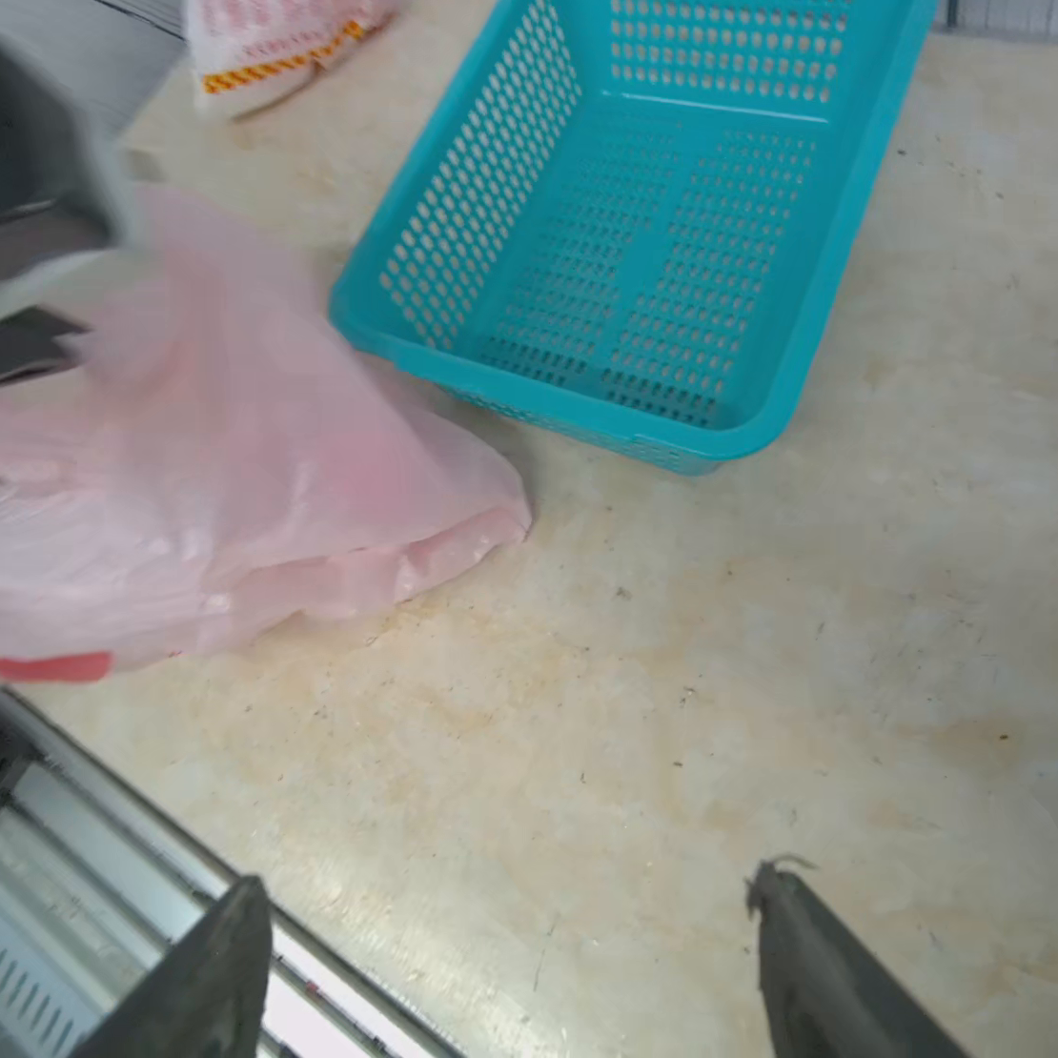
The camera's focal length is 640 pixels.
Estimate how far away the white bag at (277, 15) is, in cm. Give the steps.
Real size ~ 17.5 cm
Opposite edges: (184, 15), (391, 15)
Size in pixels = 391 - 184 = 207 px
Distance from the camera = focal length * real size / size in pixels = 640 * 17.5 / 207 = 54.1 cm
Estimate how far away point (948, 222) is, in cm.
39.7
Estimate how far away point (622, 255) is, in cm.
43.8
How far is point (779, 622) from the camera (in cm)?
34.6
